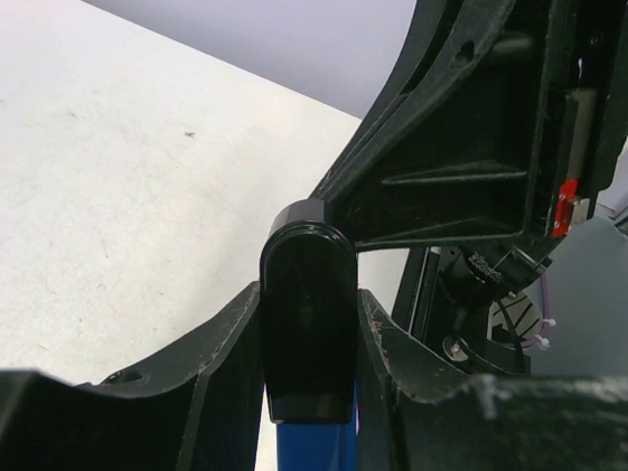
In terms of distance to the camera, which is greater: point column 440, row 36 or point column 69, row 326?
Point column 69, row 326.
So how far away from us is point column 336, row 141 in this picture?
63.7 cm.
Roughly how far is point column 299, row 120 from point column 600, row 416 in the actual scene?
64.5 cm.
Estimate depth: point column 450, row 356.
44.7 cm.
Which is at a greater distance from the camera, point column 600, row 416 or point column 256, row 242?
Point column 256, row 242.
